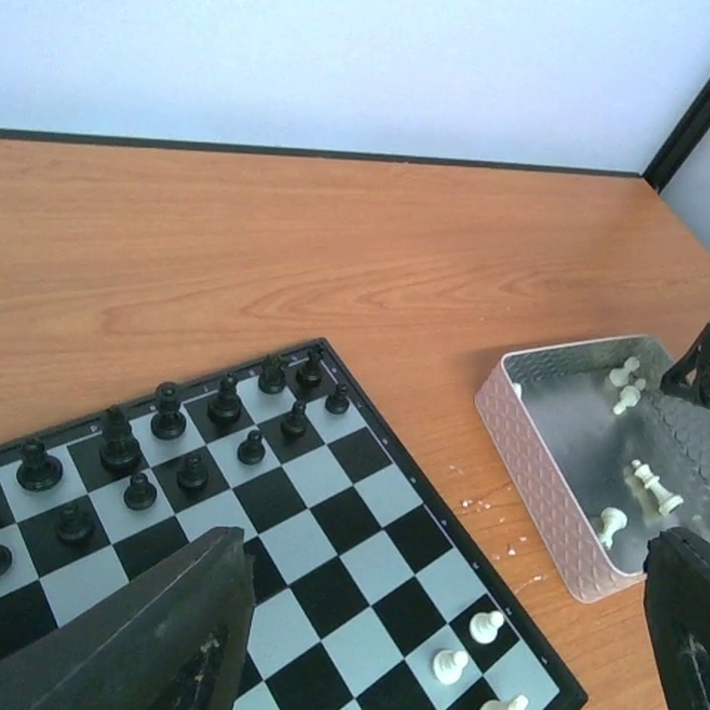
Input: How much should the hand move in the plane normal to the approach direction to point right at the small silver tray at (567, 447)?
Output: Move 92 mm right and 180 mm down.
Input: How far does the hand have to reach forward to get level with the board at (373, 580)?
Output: 166 mm ahead.
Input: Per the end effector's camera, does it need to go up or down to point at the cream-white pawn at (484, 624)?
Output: Down in the wrist-cam view.
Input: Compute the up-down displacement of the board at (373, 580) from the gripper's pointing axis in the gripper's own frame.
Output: Approximately 174 mm down.
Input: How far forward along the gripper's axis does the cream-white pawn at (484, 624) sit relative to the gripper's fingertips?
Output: Roughly 153 mm.
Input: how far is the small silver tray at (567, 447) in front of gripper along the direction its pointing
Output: Approximately 307 mm.
